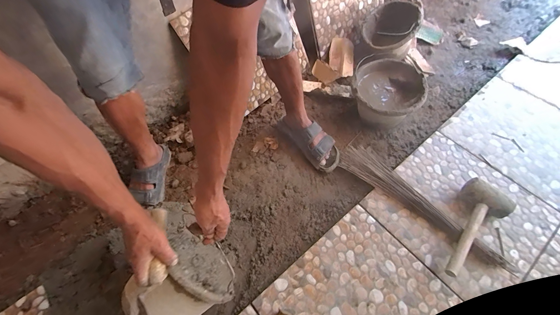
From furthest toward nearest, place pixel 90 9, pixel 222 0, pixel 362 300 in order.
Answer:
pixel 362 300 → pixel 90 9 → pixel 222 0

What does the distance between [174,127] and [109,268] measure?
493 millimetres

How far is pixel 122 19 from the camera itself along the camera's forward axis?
0.484m

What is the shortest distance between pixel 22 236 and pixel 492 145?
1.528 meters

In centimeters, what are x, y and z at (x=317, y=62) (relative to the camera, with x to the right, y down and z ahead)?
(15.4, -39.7, 104.1)

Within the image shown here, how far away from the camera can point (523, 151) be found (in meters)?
0.803

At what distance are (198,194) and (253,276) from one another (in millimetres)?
384

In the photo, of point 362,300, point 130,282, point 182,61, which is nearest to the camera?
point 130,282

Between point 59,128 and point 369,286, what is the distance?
0.705 metres

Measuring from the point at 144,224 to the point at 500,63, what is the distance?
142.2cm

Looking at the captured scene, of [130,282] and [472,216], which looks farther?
[472,216]

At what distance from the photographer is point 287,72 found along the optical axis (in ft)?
2.237

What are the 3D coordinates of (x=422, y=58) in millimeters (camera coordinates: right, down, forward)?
(605, -419, 1062)

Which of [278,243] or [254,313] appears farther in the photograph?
[278,243]

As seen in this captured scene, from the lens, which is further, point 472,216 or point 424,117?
point 424,117

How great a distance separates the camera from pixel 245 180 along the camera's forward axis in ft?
2.769

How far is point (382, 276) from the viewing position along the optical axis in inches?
25.55

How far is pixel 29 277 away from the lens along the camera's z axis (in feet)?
2.339

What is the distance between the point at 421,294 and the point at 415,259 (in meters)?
0.084

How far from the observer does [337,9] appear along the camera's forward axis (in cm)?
101.4

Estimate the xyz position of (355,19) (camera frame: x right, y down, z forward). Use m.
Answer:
(0.323, -0.594, 1.076)

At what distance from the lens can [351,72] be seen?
3.314 ft

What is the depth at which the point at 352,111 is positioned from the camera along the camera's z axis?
0.961 m
